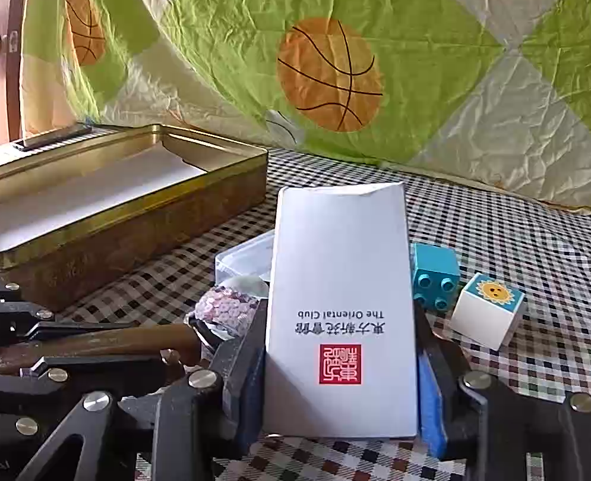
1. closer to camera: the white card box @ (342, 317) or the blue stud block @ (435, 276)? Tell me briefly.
The white card box is closer.
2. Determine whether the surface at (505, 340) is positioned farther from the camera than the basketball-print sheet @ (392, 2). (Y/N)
N.
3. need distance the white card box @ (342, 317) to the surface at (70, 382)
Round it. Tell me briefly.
Just about 4in.
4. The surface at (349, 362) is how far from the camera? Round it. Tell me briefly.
Somewhere near 4in.
